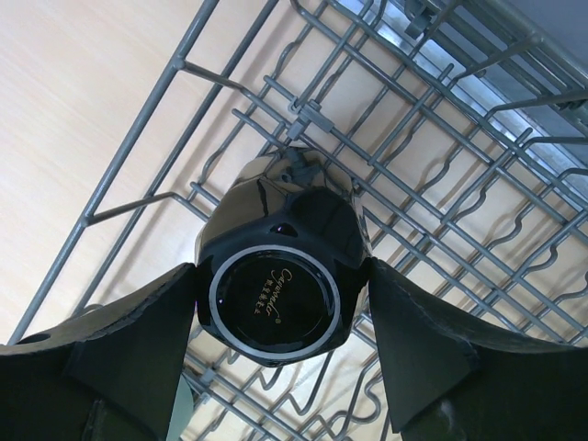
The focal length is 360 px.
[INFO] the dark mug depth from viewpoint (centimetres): 13.0
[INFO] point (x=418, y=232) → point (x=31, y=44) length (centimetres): 28.5
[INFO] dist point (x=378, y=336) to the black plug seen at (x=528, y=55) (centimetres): Not in this picture.
